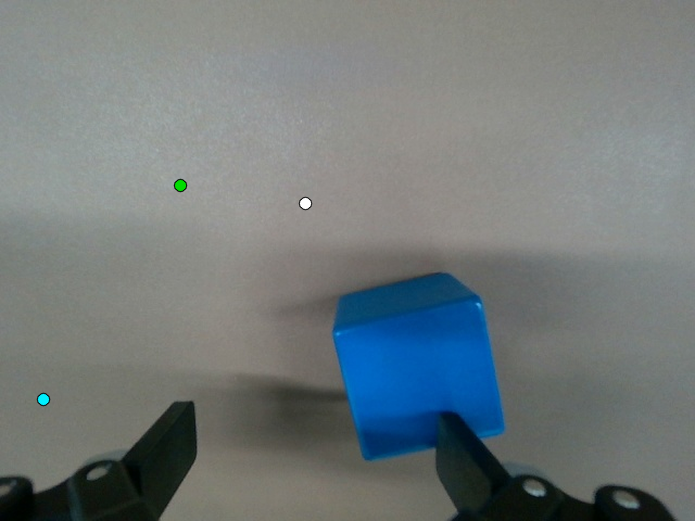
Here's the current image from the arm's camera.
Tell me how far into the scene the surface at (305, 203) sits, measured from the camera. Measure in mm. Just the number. 177
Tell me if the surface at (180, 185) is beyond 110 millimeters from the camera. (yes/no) Yes
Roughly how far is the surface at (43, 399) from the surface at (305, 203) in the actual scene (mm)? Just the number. 150
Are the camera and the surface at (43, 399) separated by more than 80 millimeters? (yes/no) Yes
